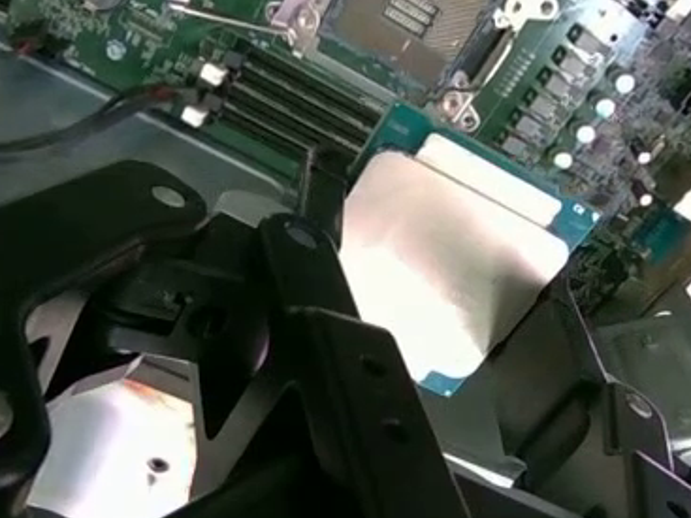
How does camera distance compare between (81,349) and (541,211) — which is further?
(541,211)

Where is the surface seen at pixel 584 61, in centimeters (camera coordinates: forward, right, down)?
(31.1, 9.9, -8.2)

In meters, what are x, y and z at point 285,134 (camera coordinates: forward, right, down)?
(0.333, -0.026, -0.055)

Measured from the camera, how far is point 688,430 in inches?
10.23

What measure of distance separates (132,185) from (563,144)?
0.261 m

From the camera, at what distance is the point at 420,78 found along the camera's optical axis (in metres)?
0.317

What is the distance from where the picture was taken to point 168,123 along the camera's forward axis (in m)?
0.329

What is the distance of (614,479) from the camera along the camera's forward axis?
97 mm

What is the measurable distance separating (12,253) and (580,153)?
0.291m

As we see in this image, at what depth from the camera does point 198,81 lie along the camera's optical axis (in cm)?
30.8

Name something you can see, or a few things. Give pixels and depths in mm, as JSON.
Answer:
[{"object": "cpu", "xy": [445, 257], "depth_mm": 144}]

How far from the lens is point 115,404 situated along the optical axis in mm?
414

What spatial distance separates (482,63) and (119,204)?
0.242 meters

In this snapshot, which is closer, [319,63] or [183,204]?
[183,204]

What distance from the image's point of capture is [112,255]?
9.3 cm

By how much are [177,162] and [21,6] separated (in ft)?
0.288

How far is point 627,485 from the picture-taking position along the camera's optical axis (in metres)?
0.093

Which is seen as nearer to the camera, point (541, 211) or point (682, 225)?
point (541, 211)
